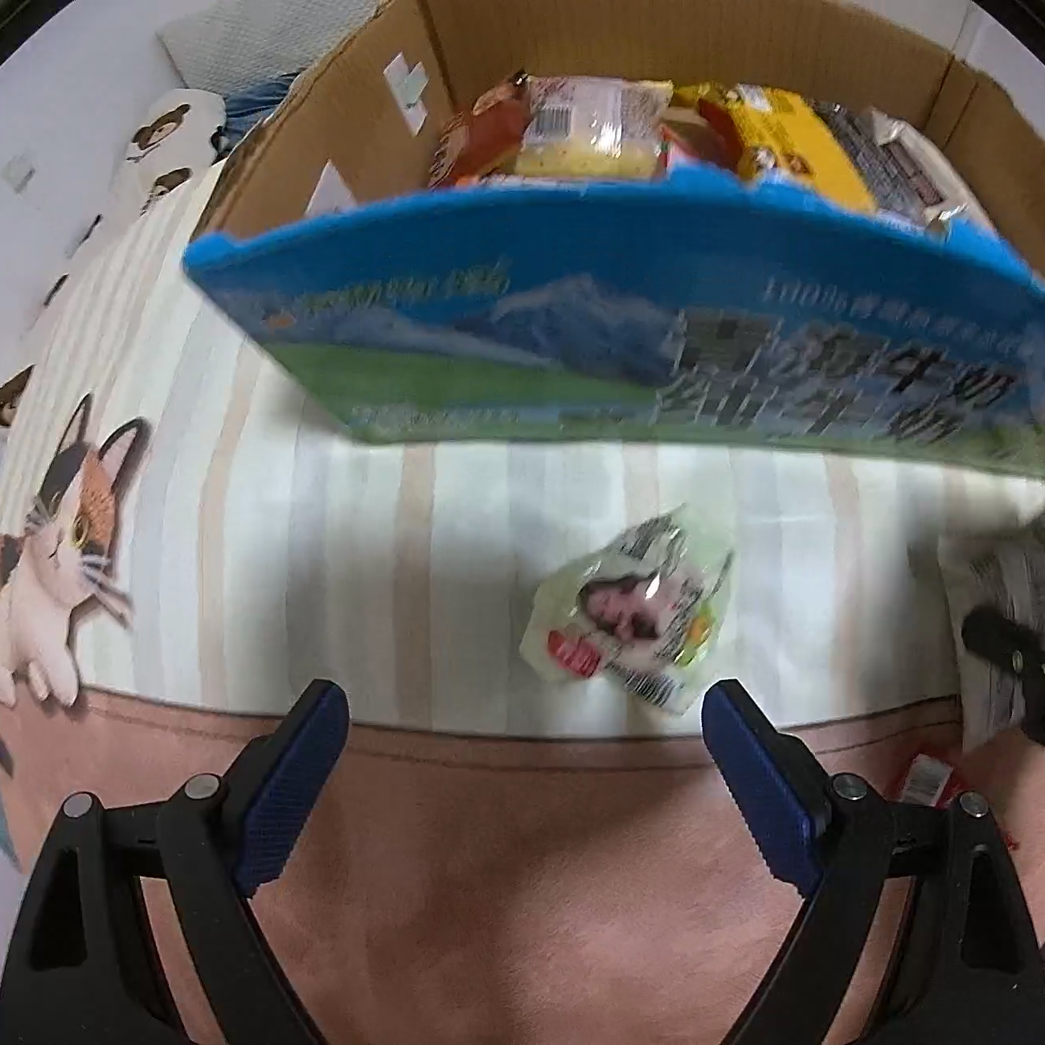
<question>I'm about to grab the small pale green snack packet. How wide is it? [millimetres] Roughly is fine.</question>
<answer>59</answer>
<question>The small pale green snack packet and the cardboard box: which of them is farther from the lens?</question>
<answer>small pale green snack packet</answer>
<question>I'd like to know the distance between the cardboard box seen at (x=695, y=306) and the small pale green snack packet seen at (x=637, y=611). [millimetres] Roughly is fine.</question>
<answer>95</answer>
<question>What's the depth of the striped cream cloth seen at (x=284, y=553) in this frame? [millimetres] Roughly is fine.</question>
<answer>170</answer>
